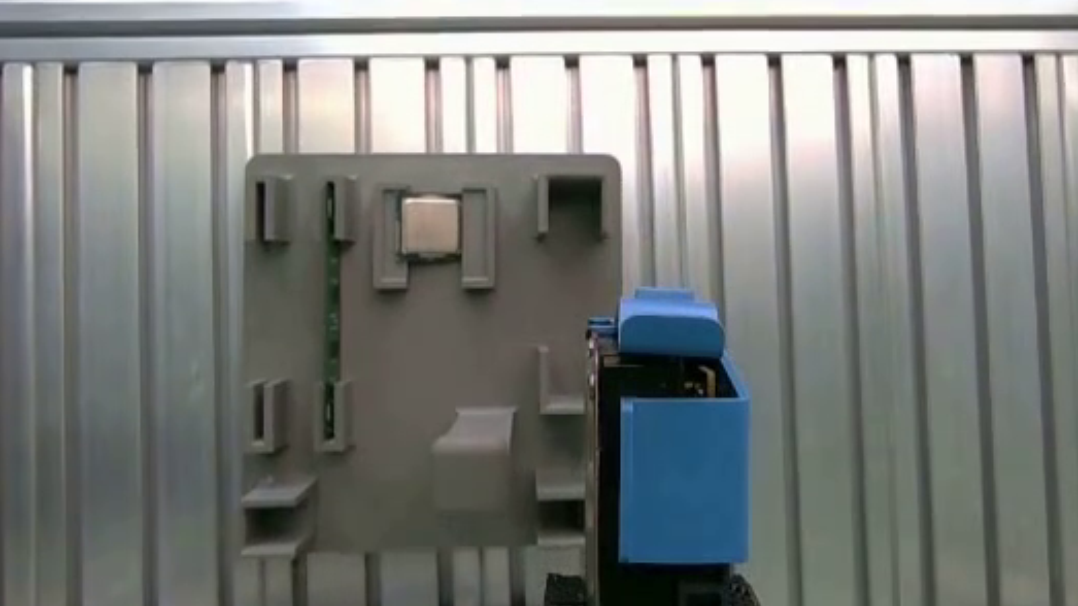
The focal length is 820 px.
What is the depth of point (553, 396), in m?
0.444
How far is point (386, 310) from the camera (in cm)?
44.3
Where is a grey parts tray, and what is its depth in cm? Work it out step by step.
Pixel: (423, 291)
Edges: (429, 155), (429, 545)
Size in the image = 545 - 155 = 390 px
Real size ~ 21.3 cm
Distance = focal length * real size / size in the image = 820 * 21.3 / 390 = 44.8 cm
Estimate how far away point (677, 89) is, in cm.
47.3
